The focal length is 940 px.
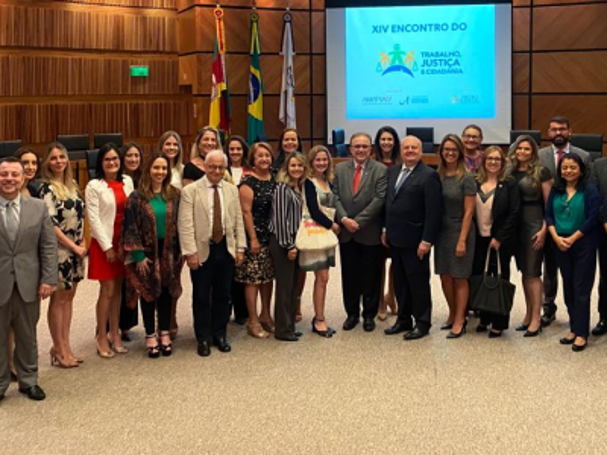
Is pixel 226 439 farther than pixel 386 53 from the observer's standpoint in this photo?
No

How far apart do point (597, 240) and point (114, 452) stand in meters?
3.48

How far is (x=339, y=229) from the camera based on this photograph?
6747 millimetres

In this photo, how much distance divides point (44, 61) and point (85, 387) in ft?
31.2

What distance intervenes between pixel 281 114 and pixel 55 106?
3444 mm

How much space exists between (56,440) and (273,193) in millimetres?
2453

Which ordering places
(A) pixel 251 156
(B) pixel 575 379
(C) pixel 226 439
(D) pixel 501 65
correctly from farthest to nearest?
(D) pixel 501 65 > (A) pixel 251 156 > (B) pixel 575 379 > (C) pixel 226 439

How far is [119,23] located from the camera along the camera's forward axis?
14853 millimetres

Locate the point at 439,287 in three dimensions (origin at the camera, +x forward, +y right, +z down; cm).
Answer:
(851, 123, 55)

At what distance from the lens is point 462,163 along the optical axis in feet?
21.6

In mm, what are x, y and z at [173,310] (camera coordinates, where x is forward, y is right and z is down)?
(6782, -922, 589)

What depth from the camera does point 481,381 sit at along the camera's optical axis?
564 cm

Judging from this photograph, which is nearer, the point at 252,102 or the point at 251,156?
the point at 251,156

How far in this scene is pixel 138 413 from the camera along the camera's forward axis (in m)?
5.21

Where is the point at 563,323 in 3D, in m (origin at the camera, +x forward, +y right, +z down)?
(7.05, 1.97, 0.73)

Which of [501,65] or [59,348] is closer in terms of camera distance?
[59,348]

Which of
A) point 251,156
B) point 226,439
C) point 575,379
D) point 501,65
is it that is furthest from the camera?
point 501,65

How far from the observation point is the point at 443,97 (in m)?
13.9

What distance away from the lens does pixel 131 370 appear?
6076mm

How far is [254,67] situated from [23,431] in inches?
373

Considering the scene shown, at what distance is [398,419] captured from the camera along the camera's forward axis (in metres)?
4.98

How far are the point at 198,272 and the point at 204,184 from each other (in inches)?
23.2

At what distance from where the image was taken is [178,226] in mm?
6247
